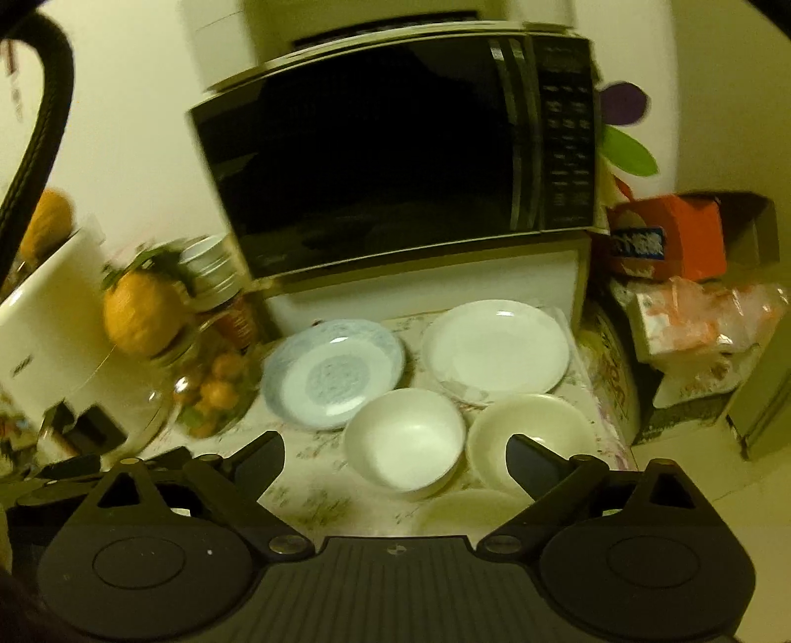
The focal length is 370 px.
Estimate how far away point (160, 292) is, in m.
0.330
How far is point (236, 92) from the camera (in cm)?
31.6
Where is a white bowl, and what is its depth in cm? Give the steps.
Position in the image: (406, 441)
Edges: (372, 484), (443, 394)
Span in the image = √((443 - 372)² + (484 - 394)²) = 115 px
Real span ≈ 11.5 cm
Depth = focal length × real span / span in the image = 370 × 11.5 / 115 = 37.0 cm
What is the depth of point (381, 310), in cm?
60.9
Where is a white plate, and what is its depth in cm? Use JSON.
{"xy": [496, 350], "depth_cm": 46.7}
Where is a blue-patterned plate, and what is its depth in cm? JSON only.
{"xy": [335, 371], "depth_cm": 48.4}
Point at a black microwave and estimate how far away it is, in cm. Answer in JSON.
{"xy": [395, 153], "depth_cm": 39.3}
